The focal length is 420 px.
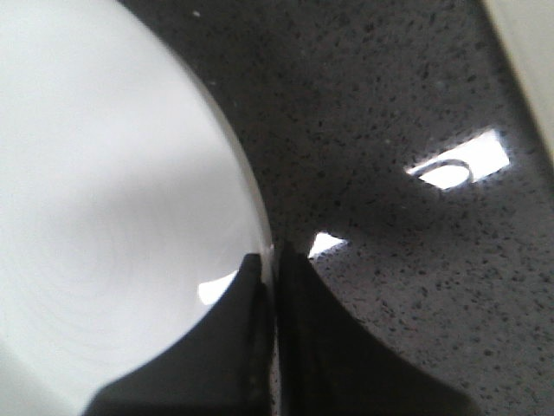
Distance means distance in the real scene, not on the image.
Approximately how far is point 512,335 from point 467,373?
0.077 feet

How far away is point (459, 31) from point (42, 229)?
6.36 inches

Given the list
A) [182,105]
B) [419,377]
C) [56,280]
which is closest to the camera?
[419,377]

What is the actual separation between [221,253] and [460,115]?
0.10 m

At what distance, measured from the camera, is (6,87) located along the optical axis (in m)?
0.14

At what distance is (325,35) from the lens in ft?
0.52

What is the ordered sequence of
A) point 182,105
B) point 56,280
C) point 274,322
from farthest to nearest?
point 56,280 → point 182,105 → point 274,322

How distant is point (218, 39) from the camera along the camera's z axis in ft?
0.55

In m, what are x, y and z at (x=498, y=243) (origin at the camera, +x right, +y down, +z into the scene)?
(0.082, 0.020, 0.159)

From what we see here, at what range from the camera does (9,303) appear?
0.16m

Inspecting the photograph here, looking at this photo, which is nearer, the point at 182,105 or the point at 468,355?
the point at 182,105

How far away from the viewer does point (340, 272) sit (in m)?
0.17

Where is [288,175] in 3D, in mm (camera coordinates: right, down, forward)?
(4, -5, 170)

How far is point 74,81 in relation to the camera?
13.5 centimetres

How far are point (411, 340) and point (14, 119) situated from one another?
6.61 inches

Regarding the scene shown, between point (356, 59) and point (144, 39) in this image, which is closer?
point (144, 39)

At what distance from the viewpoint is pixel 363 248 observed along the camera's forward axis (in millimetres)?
170

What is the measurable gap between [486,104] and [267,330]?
0.11m

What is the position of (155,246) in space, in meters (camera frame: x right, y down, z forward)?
(-0.041, 0.020, 0.144)

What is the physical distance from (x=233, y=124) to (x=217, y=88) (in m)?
0.01

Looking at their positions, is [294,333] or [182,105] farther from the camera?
[182,105]

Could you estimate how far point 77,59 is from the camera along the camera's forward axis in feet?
0.44

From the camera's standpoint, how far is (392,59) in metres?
0.15
